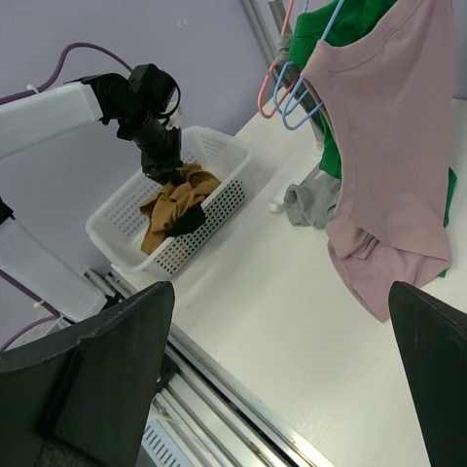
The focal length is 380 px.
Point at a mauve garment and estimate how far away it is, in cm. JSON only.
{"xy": [383, 87], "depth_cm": 47.1}
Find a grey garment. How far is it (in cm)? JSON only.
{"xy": [310, 201], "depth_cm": 73.8}
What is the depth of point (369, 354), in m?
0.551
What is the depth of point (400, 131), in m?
0.521
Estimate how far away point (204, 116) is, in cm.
98.6
